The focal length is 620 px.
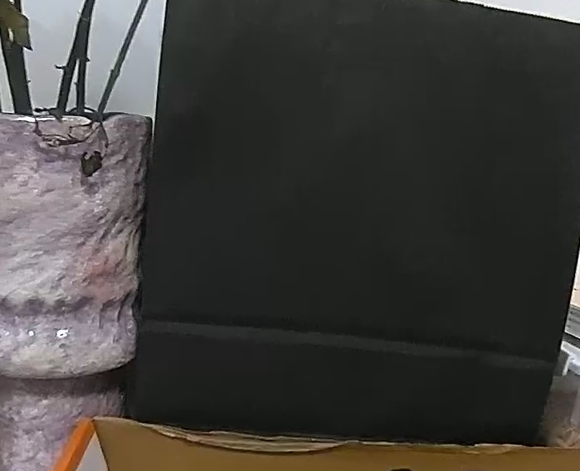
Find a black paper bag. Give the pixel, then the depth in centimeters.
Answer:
(359,217), 34.3 centimeters

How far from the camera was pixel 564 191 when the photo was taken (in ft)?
1.098

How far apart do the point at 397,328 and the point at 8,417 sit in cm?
24.0

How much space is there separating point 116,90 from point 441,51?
0.226 m

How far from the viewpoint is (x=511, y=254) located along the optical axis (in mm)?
344

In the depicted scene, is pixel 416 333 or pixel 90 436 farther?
pixel 416 333

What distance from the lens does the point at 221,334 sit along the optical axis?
343mm

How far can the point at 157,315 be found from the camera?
1.112 feet

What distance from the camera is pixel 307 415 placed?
353mm

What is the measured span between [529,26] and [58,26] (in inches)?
12.31

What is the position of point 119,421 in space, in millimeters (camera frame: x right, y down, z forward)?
(-95, 105, 328)

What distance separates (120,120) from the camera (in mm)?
322

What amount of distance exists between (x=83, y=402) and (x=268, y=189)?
0.548 feet

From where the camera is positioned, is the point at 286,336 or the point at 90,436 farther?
the point at 286,336

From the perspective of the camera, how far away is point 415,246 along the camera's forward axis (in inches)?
13.64

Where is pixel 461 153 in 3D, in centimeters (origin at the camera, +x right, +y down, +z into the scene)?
(9.7, -4.7, 33.8)

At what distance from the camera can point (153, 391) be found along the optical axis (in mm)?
342
